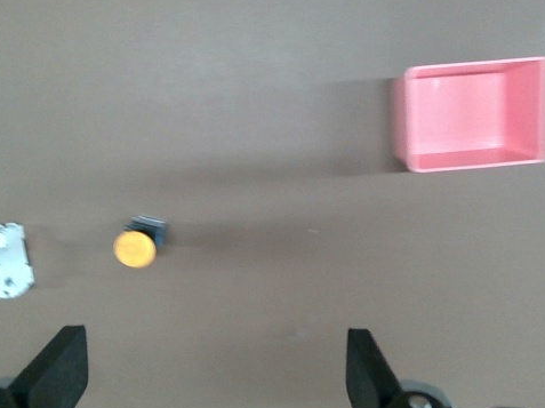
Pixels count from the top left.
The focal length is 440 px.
What lateral correction lines the TCP up with the yellow button at (135, 247) in cm? Digits only. Positive means right. -10.7
How much more must the gripper move forward for its fingers to be level with the yellow button at (135, 247) in cm? Digits only. 29.5
